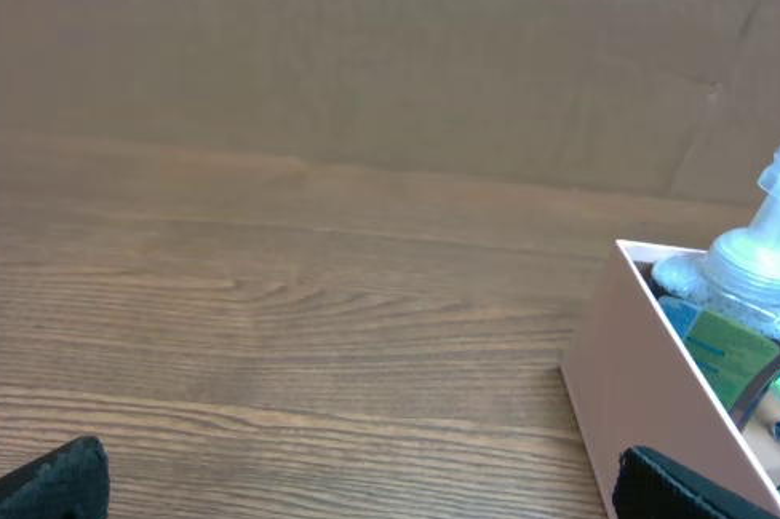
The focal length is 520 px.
the box at (x=646, y=404) left-right relation to gripper: Right.
side shift to align with the bottle: Right by 19 centimetres.
sensor-to-bottle distance: 26 centimetres.
